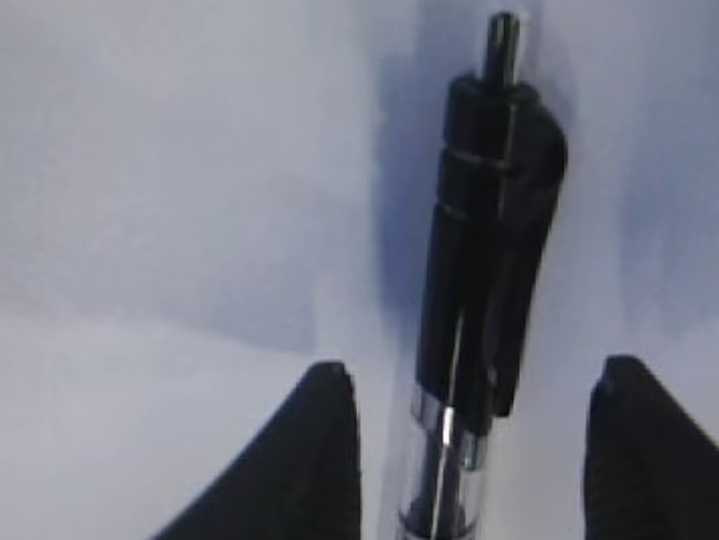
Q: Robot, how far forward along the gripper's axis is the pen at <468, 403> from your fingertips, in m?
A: 0.009
